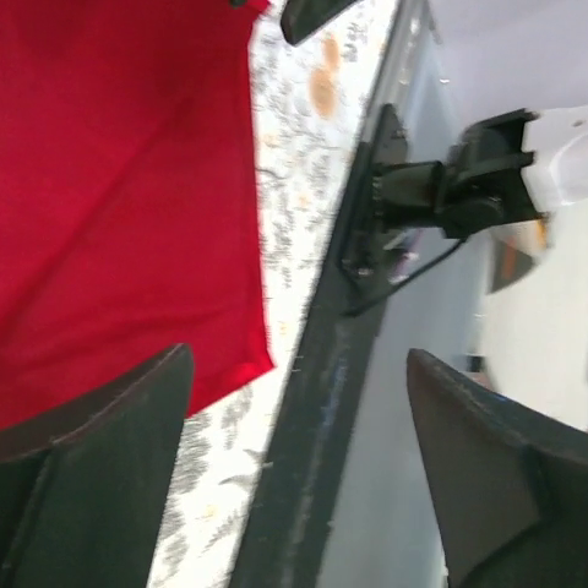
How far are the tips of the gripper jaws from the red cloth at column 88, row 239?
about 12.0 centimeters

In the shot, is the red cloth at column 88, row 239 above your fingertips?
yes

